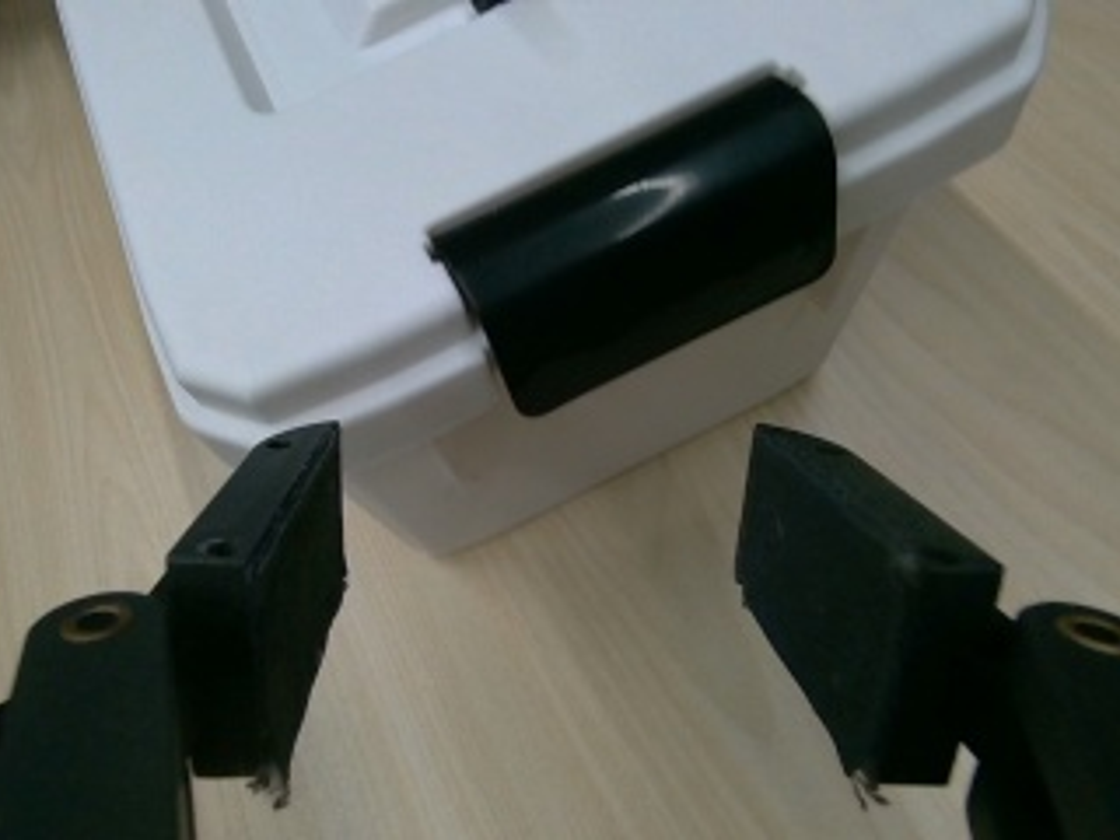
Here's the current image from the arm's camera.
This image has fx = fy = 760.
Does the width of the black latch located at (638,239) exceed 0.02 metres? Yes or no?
yes

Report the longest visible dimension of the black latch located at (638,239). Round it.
About 0.07 metres, I think.

